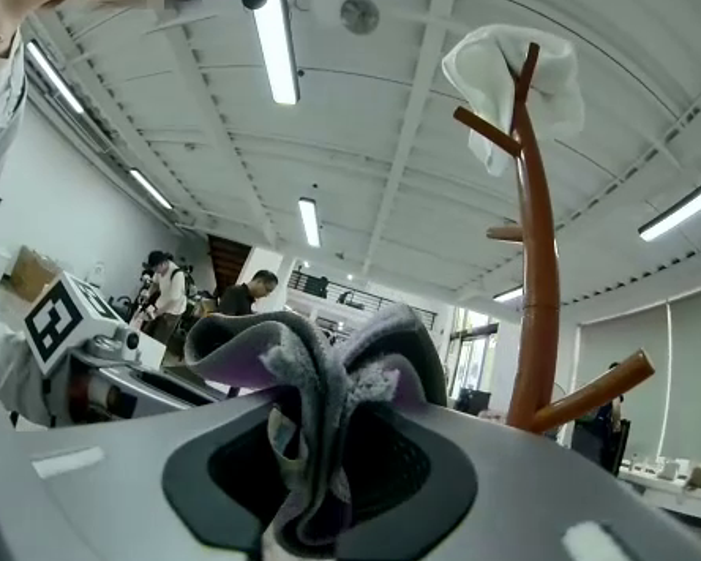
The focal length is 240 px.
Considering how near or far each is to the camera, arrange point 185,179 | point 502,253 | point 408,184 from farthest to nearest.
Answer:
1. point 185,179
2. point 502,253
3. point 408,184

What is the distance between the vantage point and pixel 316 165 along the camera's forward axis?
2.38 m

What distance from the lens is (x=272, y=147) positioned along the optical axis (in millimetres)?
2242

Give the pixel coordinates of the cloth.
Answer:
(319, 381)

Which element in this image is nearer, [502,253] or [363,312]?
[502,253]

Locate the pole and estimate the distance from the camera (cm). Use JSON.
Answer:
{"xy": [540, 271], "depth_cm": 18.3}

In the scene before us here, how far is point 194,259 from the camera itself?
194.08 inches

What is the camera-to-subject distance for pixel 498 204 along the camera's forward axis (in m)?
2.13

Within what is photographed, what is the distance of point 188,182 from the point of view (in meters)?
3.33

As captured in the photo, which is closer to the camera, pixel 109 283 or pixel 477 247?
pixel 477 247

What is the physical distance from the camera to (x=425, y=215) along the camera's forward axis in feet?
8.78

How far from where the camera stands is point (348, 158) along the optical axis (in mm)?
2173

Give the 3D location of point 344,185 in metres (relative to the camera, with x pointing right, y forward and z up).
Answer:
(-0.052, 2.580, 1.068)

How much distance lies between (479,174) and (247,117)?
2.22 m

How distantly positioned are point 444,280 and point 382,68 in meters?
3.55

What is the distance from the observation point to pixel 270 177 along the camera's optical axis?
2.76 m

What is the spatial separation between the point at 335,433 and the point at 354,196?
9.332 ft

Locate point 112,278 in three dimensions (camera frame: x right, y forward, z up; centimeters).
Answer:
(-467.9, 344.6, -0.8)

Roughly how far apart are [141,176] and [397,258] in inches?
181.53
